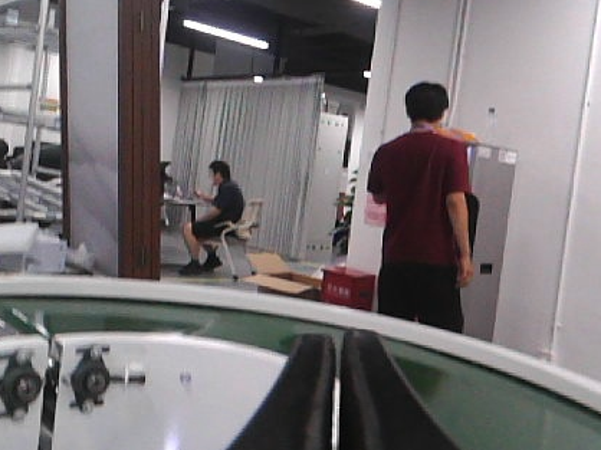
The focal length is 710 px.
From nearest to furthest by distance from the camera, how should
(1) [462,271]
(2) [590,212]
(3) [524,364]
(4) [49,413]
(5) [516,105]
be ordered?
(4) [49,413]
(3) [524,364]
(1) [462,271]
(2) [590,212]
(5) [516,105]

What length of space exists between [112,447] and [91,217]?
1234 mm

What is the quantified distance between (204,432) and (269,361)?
159 millimetres

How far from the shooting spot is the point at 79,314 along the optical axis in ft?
5.060

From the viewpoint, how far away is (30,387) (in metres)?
1.092

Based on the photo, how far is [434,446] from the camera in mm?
82

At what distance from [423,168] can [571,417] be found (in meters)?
1.953

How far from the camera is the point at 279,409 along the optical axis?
92mm

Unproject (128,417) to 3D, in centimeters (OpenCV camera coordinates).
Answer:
(-28.2, 31.7, 120.7)

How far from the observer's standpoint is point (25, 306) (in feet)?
5.039

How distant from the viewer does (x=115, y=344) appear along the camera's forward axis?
1.205 metres

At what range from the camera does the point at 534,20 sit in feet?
12.231

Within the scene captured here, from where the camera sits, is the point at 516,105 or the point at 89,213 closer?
the point at 89,213

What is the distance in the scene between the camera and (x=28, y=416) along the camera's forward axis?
43.76 inches

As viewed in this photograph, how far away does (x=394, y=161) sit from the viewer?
318.1 centimetres

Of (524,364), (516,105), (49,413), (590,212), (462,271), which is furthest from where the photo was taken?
(516,105)

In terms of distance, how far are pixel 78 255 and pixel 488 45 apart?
2.664 m

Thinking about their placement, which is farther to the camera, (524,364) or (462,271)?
(462,271)

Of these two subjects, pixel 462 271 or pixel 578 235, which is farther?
pixel 578 235

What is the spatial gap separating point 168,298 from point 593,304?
2429 millimetres

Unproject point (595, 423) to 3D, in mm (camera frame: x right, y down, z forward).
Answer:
(487, 328, 1171)

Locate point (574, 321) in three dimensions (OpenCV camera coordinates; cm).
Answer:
(135.3, 47.6, 349.2)

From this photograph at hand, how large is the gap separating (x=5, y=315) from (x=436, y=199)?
1.995 m
